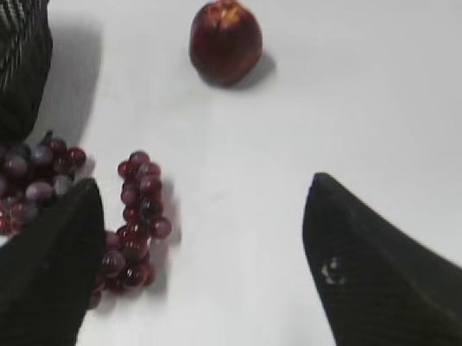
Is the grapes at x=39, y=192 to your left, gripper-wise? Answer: yes
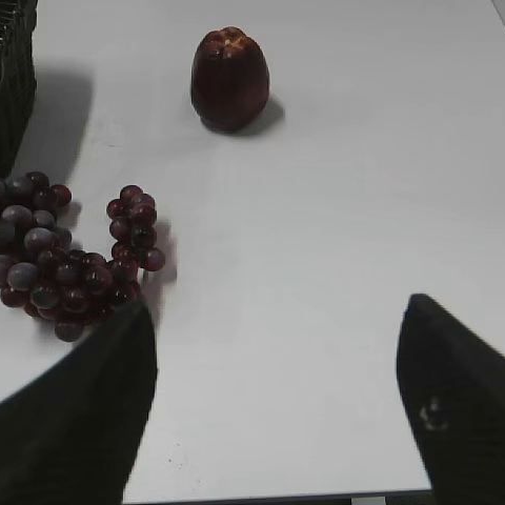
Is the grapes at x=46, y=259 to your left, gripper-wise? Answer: yes
